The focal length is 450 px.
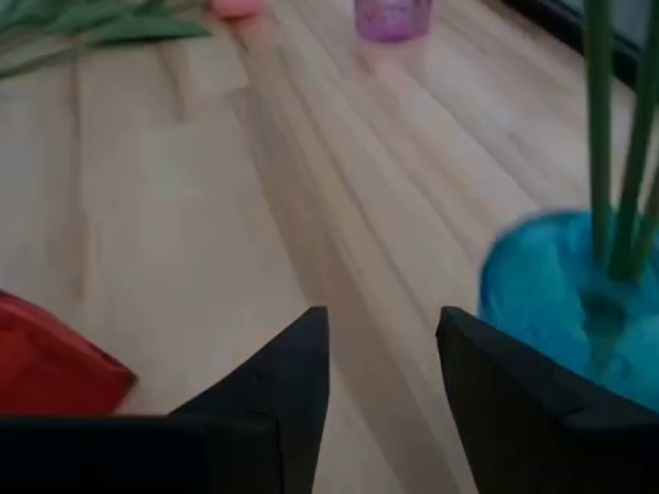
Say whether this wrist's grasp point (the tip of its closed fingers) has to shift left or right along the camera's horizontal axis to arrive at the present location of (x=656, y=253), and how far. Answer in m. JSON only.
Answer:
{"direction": "right", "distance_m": 0.082}

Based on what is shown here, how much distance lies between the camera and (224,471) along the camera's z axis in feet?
0.13

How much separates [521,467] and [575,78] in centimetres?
34.3

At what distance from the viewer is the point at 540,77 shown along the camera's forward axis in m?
0.33

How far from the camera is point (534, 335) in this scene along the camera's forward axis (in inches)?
4.99

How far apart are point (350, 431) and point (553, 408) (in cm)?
14.1

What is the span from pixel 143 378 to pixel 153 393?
10 millimetres

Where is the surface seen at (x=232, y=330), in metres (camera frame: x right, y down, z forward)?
(-0.048, 0.041, 0.222)

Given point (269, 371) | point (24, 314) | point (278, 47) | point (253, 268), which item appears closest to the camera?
point (269, 371)

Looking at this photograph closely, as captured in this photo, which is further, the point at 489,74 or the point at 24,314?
the point at 489,74

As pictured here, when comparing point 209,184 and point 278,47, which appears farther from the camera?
point 278,47

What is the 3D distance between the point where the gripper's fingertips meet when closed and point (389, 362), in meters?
0.10

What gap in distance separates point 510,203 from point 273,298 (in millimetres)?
146

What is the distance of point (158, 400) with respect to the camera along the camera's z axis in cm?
20.3

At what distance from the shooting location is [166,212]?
279 mm

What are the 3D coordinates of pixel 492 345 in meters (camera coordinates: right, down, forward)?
(0.030, 0.018, 0.081)

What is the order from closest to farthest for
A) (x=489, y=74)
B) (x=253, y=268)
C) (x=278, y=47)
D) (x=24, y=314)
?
(x=24, y=314)
(x=253, y=268)
(x=489, y=74)
(x=278, y=47)

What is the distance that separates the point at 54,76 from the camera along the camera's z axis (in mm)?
396

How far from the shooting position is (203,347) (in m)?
0.22

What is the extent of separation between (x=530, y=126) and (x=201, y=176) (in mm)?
223

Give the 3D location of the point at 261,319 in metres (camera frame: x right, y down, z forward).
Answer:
(-0.034, 0.036, 0.225)

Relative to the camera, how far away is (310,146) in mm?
305

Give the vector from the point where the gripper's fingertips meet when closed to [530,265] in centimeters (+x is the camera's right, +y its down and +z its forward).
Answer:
(4.8, -1.3, 2.8)

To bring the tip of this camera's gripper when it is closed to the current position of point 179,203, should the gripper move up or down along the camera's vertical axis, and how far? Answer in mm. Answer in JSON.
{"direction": "up", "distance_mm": 46}

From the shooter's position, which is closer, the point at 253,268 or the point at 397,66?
the point at 253,268

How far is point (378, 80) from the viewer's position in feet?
1.14

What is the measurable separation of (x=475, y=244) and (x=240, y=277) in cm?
12.8
